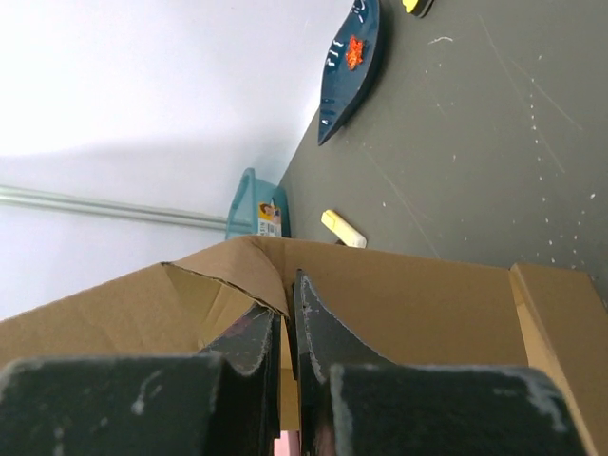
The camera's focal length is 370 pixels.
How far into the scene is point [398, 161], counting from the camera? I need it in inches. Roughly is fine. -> 17 inches
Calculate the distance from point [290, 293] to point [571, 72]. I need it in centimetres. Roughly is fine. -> 25 centimetres
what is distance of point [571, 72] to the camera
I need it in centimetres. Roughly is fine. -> 24 centimetres
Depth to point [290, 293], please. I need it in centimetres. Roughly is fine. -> 13 centimetres
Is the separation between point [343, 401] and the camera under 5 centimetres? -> Yes
